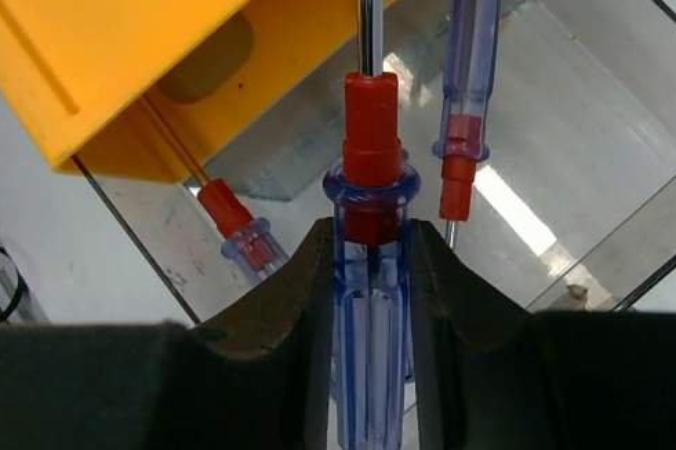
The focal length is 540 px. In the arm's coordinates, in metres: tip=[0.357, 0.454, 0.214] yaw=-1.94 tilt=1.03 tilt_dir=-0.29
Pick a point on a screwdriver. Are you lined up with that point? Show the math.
Screwdriver: at (468, 80)
Going straight down, the gripper lands at: (370, 232)
Gap right in the image ~ 0.029 m
Gap up in the image ~ 0.054 m
Image right, in the arm's axes = (cos(yaw), sin(yaw)) = (cos(-1.94), sin(-1.94)) = (-0.361, -0.933)
Image up, in the arm's axes = (-sin(yaw), cos(yaw)) = (0.933, -0.361)
Move = gap right * image right + gap up * image up = 0.029 * (-0.361, -0.933) + 0.054 * (0.933, -0.361) = (0.040, -0.047) m
Goal = tip + move = (0.357, 0.454) + (0.040, -0.047) = (0.397, 0.407) m
Distance to move = sqrt(0.040**2 + (-0.047)**2) = 0.062 m
Lined up (within 0.02 m)? 0.062 >= 0.02, so no
